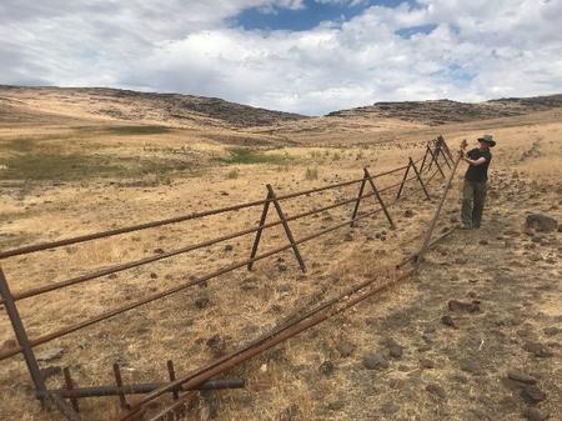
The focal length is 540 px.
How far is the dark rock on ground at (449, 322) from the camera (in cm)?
718.0
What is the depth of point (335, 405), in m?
5.55
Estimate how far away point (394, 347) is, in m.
6.55
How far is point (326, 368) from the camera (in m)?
6.24
